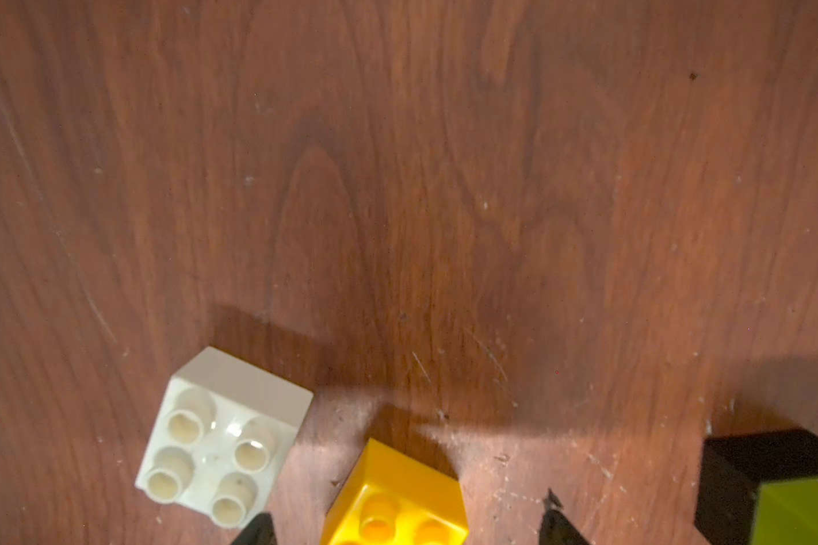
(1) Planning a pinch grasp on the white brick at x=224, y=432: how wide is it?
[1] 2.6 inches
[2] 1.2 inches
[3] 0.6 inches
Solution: 2
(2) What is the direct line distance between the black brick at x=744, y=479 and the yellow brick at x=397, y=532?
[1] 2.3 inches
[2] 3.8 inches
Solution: 2
